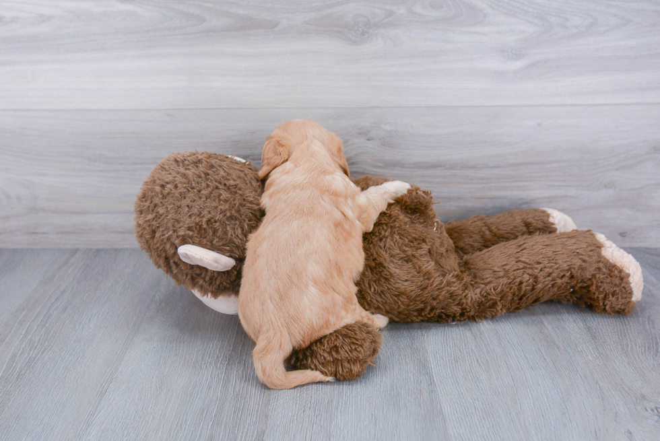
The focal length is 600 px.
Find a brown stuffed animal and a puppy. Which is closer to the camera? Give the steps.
Brown stuffed animal: pixel (397, 257), depth ≈ 68.5 cm
Puppy: pixel (305, 249), depth ≈ 61.1 cm
Compare the depths: 61.1 < 68.5
Answer: puppy
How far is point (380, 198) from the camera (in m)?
0.690
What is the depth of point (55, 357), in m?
0.672
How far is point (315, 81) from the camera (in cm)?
75.6
